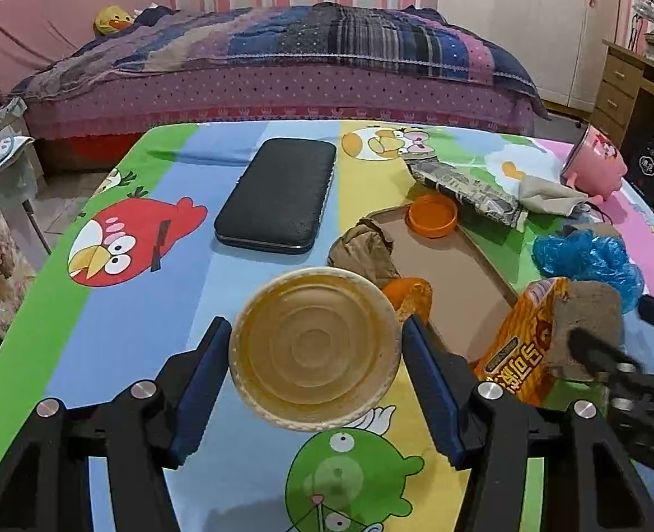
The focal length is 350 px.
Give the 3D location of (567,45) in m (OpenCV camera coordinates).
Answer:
(1.819, -1.571, 1.700)

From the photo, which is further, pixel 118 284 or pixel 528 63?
pixel 528 63

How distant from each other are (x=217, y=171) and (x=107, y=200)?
0.406 ft

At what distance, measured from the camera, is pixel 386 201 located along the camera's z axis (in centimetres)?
30.4

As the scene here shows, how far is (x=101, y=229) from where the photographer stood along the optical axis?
273mm

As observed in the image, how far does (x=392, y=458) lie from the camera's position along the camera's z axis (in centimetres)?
15.5

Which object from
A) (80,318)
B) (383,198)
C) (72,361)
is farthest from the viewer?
(383,198)

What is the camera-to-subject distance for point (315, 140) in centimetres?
34.6

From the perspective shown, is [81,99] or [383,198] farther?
[81,99]

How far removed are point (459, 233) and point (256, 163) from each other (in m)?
0.197

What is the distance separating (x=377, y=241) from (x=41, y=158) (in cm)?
173.3

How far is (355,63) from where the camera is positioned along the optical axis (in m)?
0.897

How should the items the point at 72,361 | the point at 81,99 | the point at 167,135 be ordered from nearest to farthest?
the point at 72,361, the point at 167,135, the point at 81,99

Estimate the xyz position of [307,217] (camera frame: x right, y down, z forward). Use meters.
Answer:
(-0.015, -0.037, 0.267)

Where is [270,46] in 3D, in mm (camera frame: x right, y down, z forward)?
(-172, -671, 904)

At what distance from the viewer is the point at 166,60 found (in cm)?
91.8

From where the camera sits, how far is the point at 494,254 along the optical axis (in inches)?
10.22

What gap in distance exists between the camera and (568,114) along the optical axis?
6.795 ft

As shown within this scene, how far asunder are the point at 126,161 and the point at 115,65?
0.980 metres

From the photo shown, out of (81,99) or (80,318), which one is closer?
(80,318)

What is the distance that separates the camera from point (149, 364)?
0.187 m

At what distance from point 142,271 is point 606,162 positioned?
0.476m

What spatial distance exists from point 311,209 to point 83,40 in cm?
216.3
